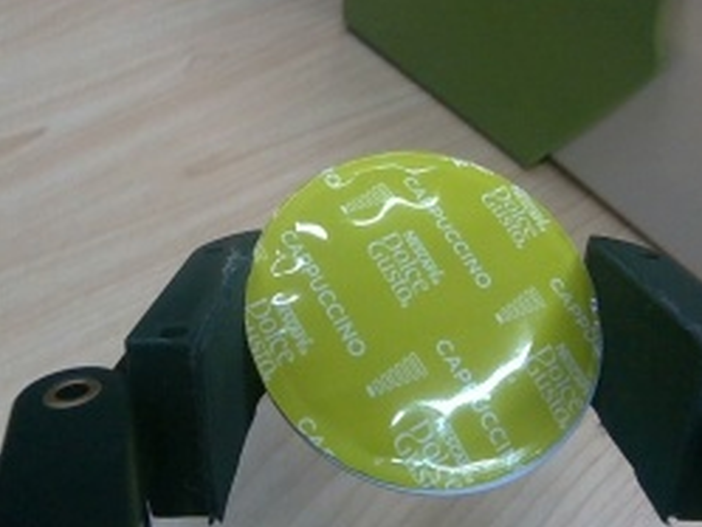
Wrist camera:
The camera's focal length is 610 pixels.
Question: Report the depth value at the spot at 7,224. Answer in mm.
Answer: 218 mm.

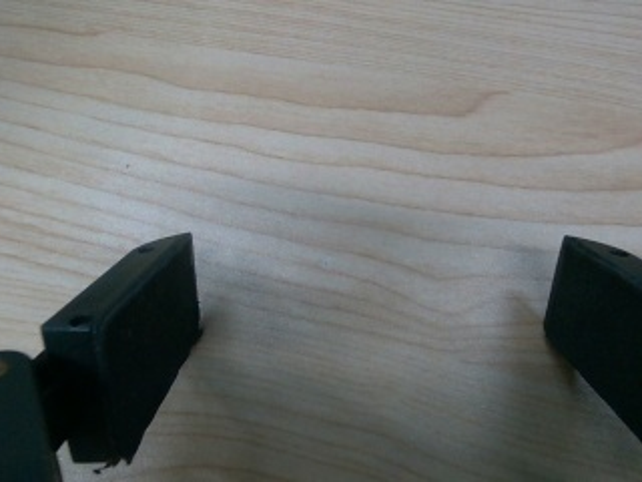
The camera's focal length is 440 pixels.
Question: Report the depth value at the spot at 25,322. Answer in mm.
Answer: 104 mm.

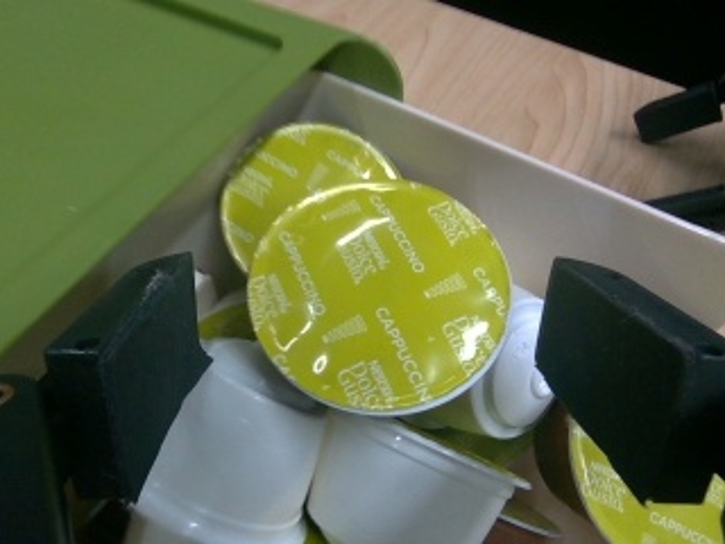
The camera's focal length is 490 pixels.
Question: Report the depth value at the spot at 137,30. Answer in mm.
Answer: 130 mm.

